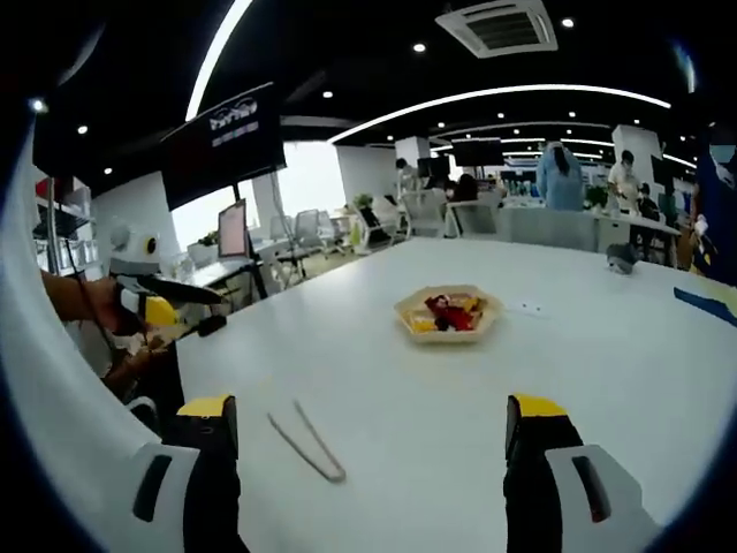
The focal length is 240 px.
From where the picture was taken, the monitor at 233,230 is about 0.87 m away.
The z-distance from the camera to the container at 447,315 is 0.44 m.
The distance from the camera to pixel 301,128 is 4.32 m.
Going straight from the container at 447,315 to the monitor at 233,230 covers 0.88 m.
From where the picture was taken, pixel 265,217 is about 4.56 m away.
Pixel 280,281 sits 2.61 m from the camera.
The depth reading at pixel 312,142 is 4.97 m.
